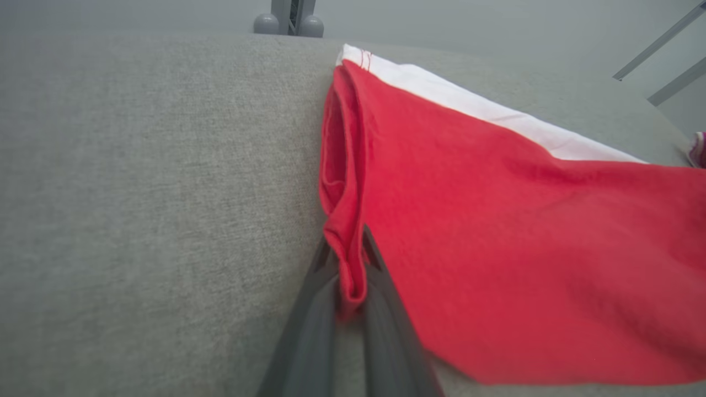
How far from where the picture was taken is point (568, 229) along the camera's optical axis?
143 mm

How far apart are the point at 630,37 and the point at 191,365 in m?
1.134

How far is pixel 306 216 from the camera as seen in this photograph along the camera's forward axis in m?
0.115

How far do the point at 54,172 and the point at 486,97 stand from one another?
26.7 cm

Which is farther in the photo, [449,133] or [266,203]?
[449,133]

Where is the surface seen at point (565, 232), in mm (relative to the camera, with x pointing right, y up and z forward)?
(113, -12, 141)

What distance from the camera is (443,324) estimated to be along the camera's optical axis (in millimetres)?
101

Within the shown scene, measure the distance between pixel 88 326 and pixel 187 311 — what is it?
0.027 m

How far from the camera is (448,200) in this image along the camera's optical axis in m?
0.135

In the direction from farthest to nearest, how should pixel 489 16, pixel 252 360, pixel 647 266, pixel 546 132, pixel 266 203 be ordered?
pixel 489 16
pixel 546 132
pixel 647 266
pixel 266 203
pixel 252 360

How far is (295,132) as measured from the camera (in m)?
0.140

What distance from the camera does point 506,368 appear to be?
0.101 metres

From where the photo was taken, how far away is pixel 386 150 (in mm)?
140

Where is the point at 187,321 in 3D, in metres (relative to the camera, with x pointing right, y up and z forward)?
(-0.052, -0.036, 0.085)

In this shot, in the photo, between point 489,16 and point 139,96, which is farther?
point 489,16

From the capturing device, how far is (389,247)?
11.2cm

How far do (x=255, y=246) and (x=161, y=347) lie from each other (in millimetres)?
42

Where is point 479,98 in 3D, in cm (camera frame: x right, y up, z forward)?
(9.7, 8.5, 20.4)

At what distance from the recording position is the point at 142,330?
0.081m

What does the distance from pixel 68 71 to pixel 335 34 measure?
1.483 feet

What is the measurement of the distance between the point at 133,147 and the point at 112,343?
78 mm

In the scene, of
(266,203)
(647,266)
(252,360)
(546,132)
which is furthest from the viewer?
(546,132)

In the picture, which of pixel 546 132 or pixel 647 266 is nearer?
pixel 647 266
